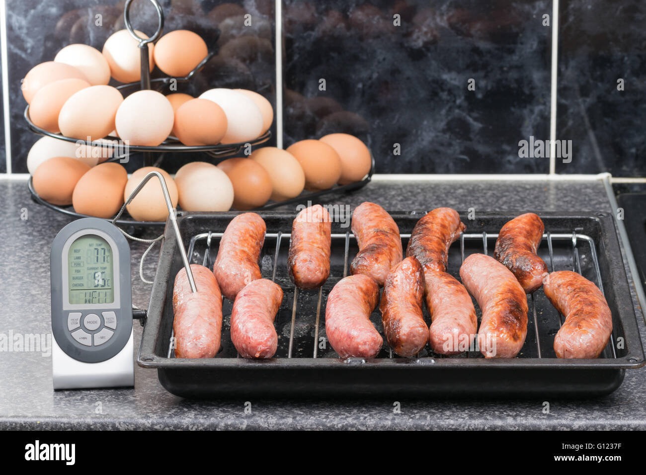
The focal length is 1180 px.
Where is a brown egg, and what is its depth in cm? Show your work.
Position in the image: (47, 77)
Endpoints: (20, 88), (74, 67)
Size in pixels = √((74 − 20)² + (88 − 67)²) = 58 px
Actual size ≈ 4.8 cm
Depth = focal length × actual size ÷ size in pixels = 1180 × 4.8 ÷ 58 = 97.7 cm
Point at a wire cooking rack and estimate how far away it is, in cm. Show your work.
Position in the image: (538, 305)
Endpoints: (170, 337), (600, 289)
Size in pixels = √((600 − 170)² + (337 − 289)²) = 433 px
Actual size ≈ 30.8 cm
Depth = focal length × actual size ÷ size in pixels = 1180 × 30.8 ÷ 433 = 83.9 cm
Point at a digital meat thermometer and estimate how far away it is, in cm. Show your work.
Position in the image: (91, 307)
Endpoints: (88, 217), (94, 387)
Size in pixels = √((94 − 88)² + (387 − 217)²) = 170 px
Actual size ≈ 10.5 cm
Depth = focal length × actual size ÷ size in pixels = 1180 × 10.5 ÷ 170 = 72.9 cm
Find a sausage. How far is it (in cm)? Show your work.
Position in the image: (496, 305)
Endpoints: (480, 254), (512, 357)
Size in pixels = √((512 − 480)² + (357 − 254)²) = 108 px
Actual size ≈ 6.7 cm
Depth = focal length × actual size ÷ size in pixels = 1180 × 6.7 ÷ 108 = 73.2 cm
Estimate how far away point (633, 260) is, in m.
0.90
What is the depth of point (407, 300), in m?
0.74
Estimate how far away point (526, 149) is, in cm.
107.1
